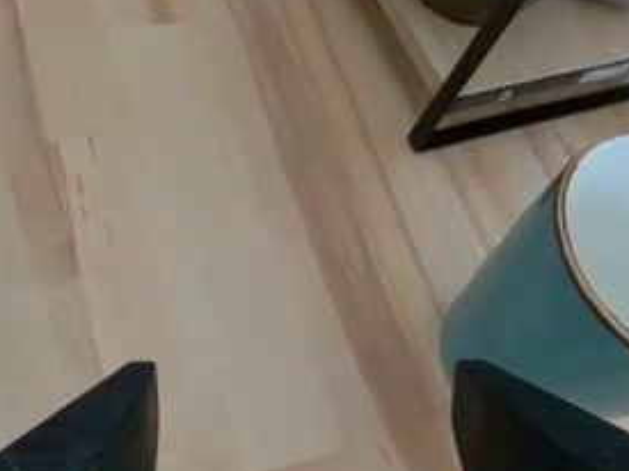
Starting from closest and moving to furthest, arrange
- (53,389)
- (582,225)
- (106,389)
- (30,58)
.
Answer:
(106,389), (582,225), (53,389), (30,58)

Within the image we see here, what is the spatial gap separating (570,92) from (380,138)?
0.117 m

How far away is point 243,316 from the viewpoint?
33.8 cm

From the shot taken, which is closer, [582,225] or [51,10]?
[582,225]

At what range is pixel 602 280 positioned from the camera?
0.831ft

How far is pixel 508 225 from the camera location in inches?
15.82

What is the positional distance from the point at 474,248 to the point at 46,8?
0.851 ft

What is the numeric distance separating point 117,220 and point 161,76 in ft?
0.294

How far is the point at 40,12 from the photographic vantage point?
38.8cm

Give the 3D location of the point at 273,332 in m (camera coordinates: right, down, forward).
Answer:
(-0.020, 0.045, 0.338)

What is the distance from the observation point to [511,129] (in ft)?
1.415

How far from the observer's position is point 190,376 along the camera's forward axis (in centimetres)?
31.8

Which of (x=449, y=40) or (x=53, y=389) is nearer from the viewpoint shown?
(x=53, y=389)

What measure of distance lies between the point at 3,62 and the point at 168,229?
0.410 feet

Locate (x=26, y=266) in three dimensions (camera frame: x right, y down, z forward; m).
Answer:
(-0.129, 0.014, 0.321)

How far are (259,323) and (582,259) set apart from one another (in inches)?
5.70

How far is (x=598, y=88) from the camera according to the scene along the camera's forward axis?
0.455m

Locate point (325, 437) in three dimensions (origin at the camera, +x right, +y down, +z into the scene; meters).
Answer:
(0.004, 0.088, 0.322)

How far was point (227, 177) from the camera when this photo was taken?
37.0 cm

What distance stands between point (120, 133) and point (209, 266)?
0.084 meters

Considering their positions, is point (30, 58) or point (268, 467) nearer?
point (268, 467)

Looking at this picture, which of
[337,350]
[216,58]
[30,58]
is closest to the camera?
[337,350]

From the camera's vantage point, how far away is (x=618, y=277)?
0.255 m
